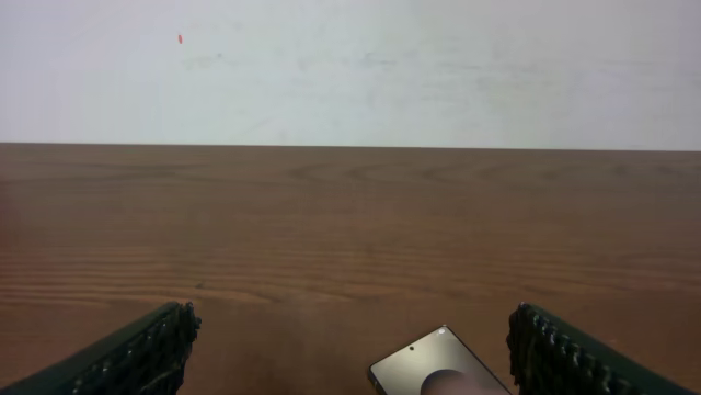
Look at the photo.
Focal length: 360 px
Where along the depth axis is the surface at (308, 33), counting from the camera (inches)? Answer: Looks like 20.6 inches.
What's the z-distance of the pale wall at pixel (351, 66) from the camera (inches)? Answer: Maybe 21.8 inches.
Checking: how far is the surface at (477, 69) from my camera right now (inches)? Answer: It's about 22.5 inches away.
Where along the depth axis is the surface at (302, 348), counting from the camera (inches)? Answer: Roughly 10.9 inches.
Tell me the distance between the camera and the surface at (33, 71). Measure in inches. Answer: Roughly 20.4 inches from the viewpoint.
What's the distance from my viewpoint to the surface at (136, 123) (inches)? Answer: The camera is 22.4 inches from the surface at (136, 123).
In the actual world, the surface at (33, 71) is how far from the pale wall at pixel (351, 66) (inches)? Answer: 18.5 inches or so.
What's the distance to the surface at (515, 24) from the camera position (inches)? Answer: 21.3 inches.
